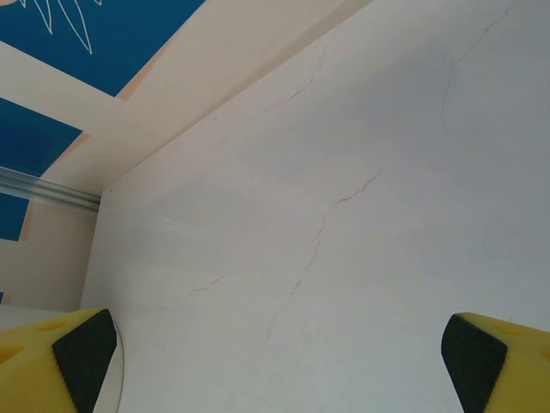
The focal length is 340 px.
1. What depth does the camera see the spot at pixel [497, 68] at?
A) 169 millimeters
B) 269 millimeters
B
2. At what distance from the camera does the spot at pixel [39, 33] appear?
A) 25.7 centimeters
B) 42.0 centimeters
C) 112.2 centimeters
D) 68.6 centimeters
B
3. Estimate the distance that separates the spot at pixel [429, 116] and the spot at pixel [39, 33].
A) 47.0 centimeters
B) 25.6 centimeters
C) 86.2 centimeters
A
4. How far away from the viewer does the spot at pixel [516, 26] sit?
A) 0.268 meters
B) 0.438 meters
A
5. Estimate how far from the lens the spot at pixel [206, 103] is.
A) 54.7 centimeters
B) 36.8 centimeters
A
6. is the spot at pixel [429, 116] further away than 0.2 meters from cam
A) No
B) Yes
B
